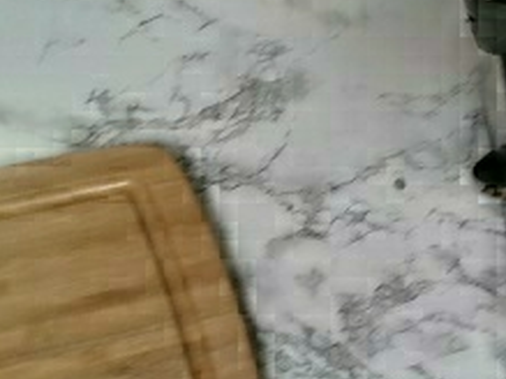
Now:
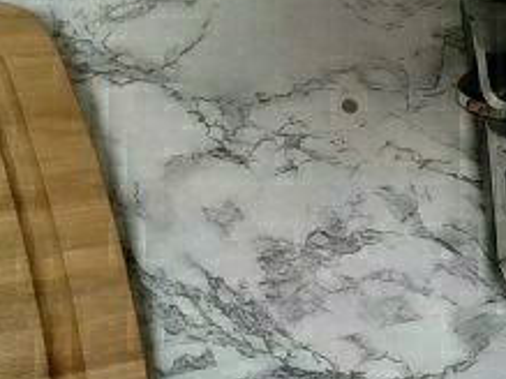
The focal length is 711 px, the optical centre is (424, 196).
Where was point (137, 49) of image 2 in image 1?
[239, 161]
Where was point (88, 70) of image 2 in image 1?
[206, 181]
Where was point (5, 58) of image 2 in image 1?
[149, 185]
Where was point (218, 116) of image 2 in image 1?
[301, 205]
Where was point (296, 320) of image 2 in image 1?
[371, 355]
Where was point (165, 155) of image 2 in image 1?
[265, 239]
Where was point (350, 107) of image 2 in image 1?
[400, 185]
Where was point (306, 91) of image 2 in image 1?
[365, 176]
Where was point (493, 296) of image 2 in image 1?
out of view
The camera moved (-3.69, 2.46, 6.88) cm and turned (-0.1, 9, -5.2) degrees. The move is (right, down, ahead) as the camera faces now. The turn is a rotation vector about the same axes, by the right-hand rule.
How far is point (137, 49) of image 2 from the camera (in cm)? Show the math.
Same point in image 1: (239, 161)
Lens distortion: small
Without the rotation = (239, 161) rotated by (0.1, -9, 5.2) degrees = (118, 135)
Disparity in y = 135 - 49 = 86 px
Pixels from centre = 135 - 196 = -61 px
Depth = (focal length * move down - pixels from centre * move ahead) / disparity = (711 * 2.46 - (-61) * 6.88) / 86 = (1749.06 - (-419.68)) / 86 = 2168.74 / 86 = 25.2 cm
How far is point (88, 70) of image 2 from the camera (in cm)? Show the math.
Same point in image 1: (206, 181)
Lens distortion: small
Without the rotation = (206, 181) rotated by (0.1, -9, 5.2) degrees = (79, 153)
Disparity in y = 153 - 70 = 83 px
Pixels from centre = 153 - 196 = -43 px
Depth = (focal length * move down - pixels from centre * move ahead) / disparity = (711 * 2.46 - (-43) * 6.88) / 83 = (1749.06 - (-295.84)) / 83 = 2044.9 / 83 = 24.6 cm
